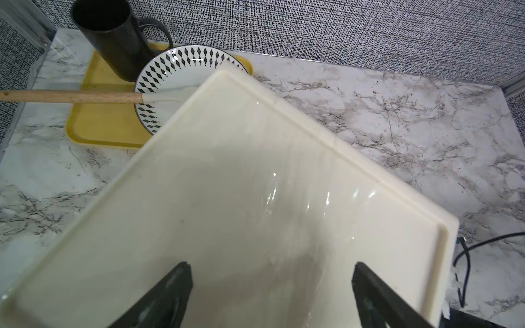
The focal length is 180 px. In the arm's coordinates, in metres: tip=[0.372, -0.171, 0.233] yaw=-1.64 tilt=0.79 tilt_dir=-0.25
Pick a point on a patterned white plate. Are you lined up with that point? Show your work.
Patterned white plate: at (184, 65)
Going straight down, the gripper lands at: (266, 269)
Gap right in the picture ≈ -0.126 m
Gap up in the picture ≈ 0.300 m
Picture right, in the arm's axes = (cos(yaw), sin(yaw)) = (cos(-1.64), sin(-1.64)) = (-0.069, -0.998)
Picture up, in the arm's axes = (-sin(yaw), cos(yaw)) = (0.998, -0.069)
Move = gap right × picture right + gap up × picture up = -0.126 × (-0.069, -0.998) + 0.300 × (0.998, -0.069) = (0.308, 0.105) m
Target = tip + move = (0.372, -0.171) + (0.308, 0.105) = (0.680, -0.066) m
Length of the move = √(0.308² + 0.105²) = 0.325 m
Lined up (within 0.02 m)? 0.325 ≥ 0.02, so no
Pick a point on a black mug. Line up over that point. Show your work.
Black mug: at (106, 21)
Going straight down, the gripper lands at: (266, 269)
Gap right in the picture ≈ -0.241 m
Gap up in the picture ≈ 0.325 m
Picture right, in the arm's axes = (cos(yaw), sin(yaw)) = (cos(-1.64), sin(-1.64)) = (-0.069, -0.998)
Picture up, in the arm's axes = (-sin(yaw), cos(yaw)) = (0.998, -0.069)
Move = gap right × picture right + gap up × picture up = -0.241 × (-0.069, -0.998) + 0.325 × (0.998, -0.069) = (0.341, 0.218) m
Target = tip + move = (0.372, -0.171) + (0.341, 0.218) = (0.713, 0.047) m
Length of the move = √(0.341² + 0.218²) = 0.405 m
Already lined up (within 0.02 m)? 0.405 ≥ 0.02, so no
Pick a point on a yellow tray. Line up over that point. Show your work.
Yellow tray: at (99, 124)
Going straight down, the gripper lands at: (266, 269)
Gap right in the picture ≈ -0.256 m
Gap up in the picture ≈ 0.180 m
Picture right, in the arm's axes = (cos(yaw), sin(yaw)) = (cos(-1.64), sin(-1.64)) = (-0.069, -0.998)
Picture up, in the arm's axes = (-sin(yaw), cos(yaw)) = (0.998, -0.069)
Move = gap right × picture right + gap up × picture up = -0.256 × (-0.069, -0.998) + 0.180 × (0.998, -0.069) = (0.197, 0.243) m
Target = tip + move = (0.372, -0.171) + (0.197, 0.243) = (0.569, 0.072) m
Length of the move = √(0.197² + 0.243²) = 0.313 m
Already lined up (within 0.02 m)? 0.313 ≥ 0.02, so no
